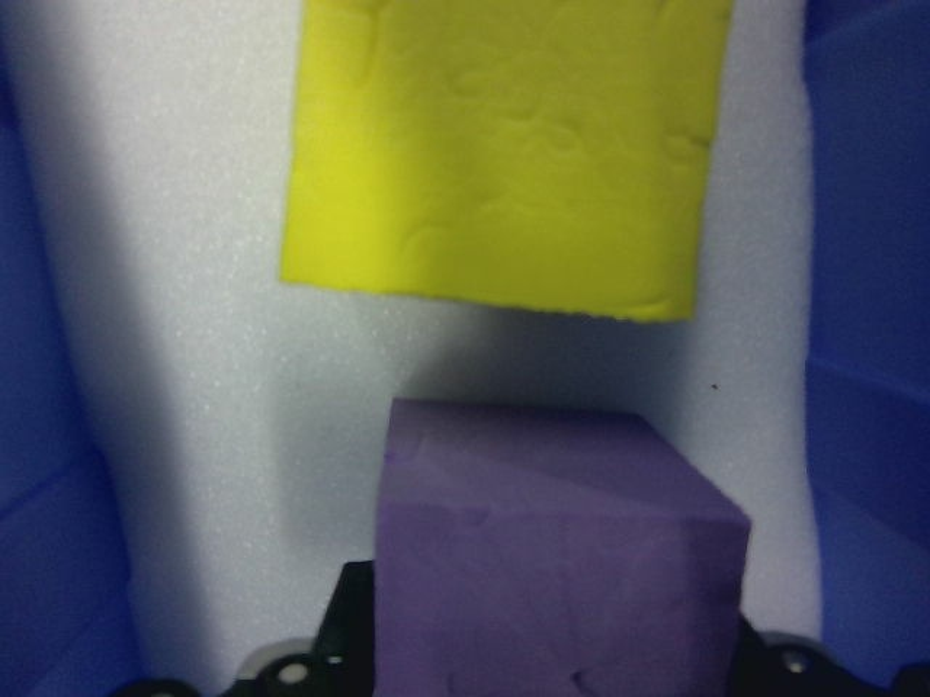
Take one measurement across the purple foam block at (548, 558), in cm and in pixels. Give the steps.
Actual size ~ 5.8 cm
Edge pixels: (376, 547), (743, 572)
Apparent size = sqrt((743 - 376)**2 + (572 - 547)**2) = 368 px
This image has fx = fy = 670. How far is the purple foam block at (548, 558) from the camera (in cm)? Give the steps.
Distance from the camera = focal length * actual size / apparent size = 670 * 5.8 / 368 = 10.6 cm
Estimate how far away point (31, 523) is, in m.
0.131
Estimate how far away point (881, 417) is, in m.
0.140
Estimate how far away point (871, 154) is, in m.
0.135
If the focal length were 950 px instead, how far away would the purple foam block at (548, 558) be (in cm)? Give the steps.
Distance from the camera = focal length * actual size / apparent size = 950 * 5.8 / 368 = 15.0 cm
